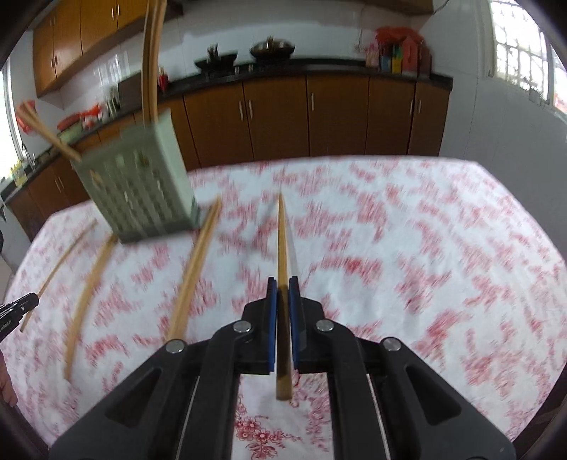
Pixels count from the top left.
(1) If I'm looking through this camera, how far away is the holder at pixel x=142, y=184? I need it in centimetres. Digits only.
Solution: 20.2
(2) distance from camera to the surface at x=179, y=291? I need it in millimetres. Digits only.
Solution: 194
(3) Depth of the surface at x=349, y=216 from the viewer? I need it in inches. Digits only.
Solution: 10.2
